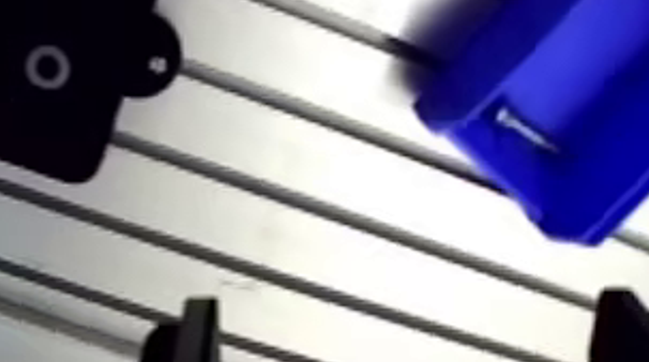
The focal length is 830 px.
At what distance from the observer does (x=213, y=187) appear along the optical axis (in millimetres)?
449

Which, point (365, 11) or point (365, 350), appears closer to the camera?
point (365, 11)

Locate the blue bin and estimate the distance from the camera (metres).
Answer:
(611, 54), 0.438 metres

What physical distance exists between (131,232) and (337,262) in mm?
119

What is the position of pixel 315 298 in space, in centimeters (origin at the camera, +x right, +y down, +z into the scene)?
(-0.5, 6.9, 48.3)

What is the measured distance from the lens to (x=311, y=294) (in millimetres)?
484

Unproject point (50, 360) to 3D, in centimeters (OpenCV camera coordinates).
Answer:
(-16.7, 11.0, 47.6)

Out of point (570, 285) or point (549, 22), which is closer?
point (549, 22)

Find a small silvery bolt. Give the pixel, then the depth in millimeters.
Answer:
(521, 133), 448 millimeters

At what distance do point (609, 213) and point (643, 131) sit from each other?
51 millimetres

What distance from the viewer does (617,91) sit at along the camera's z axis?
0.443 metres

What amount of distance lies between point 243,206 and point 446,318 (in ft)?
0.471

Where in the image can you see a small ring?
[48,69]

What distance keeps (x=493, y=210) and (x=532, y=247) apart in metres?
0.037

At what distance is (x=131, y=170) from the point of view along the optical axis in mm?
441

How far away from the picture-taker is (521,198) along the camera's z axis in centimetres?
42.8

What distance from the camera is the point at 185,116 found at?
43.2cm

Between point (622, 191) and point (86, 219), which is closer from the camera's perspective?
point (622, 191)

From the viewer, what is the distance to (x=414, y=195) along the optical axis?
461mm

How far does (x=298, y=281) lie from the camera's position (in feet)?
1.580
